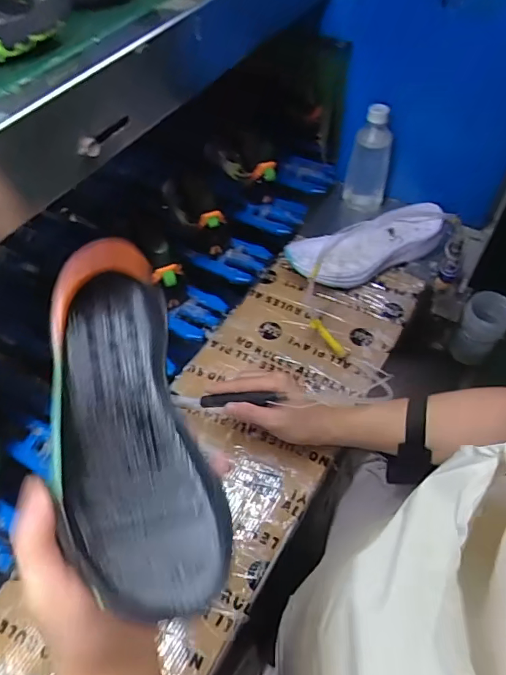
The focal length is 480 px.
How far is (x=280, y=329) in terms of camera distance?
72.3cm

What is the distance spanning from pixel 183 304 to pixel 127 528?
1.753 feet

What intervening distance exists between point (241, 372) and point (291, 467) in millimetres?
155

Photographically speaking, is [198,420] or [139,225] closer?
[198,420]

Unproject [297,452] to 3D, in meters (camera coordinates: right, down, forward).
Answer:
(0.056, 0.144, 0.602)

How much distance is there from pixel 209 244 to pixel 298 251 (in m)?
0.186

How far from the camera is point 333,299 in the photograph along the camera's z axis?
758mm

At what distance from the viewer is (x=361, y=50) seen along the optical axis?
30.62 inches

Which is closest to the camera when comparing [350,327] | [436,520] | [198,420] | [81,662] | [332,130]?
[81,662]

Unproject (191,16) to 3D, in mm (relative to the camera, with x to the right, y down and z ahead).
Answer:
(-61, -319, 476)

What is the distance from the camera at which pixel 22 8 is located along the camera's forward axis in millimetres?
449

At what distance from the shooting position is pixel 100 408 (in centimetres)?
32.8

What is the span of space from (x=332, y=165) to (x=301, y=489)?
2.481 feet

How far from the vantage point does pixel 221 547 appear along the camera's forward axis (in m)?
0.290

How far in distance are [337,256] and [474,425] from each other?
35.8 centimetres

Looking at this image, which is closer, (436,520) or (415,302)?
(436,520)

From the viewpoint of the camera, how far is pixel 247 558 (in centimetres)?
53.0

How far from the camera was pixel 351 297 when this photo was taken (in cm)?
76.1

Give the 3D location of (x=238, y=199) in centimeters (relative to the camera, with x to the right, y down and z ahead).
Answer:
(-2.9, -27.7, 96.2)

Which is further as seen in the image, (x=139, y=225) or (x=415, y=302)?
(x=139, y=225)

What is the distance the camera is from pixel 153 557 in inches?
11.10

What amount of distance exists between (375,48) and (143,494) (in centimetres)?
78.4

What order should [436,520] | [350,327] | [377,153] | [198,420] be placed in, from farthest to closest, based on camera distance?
[377,153]
[350,327]
[198,420]
[436,520]
